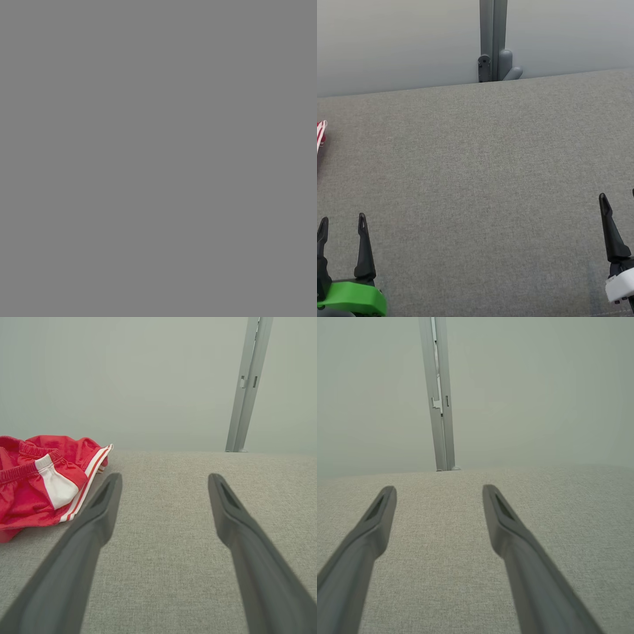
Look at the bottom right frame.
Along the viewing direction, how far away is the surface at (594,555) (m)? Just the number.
0.286
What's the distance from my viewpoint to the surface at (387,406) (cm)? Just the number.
59.0
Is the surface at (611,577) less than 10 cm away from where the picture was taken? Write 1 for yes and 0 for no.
0
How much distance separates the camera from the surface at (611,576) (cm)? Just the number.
26.1
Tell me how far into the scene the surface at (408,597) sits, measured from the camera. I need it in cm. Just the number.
22.1
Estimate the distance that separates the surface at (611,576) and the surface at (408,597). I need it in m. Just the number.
0.220
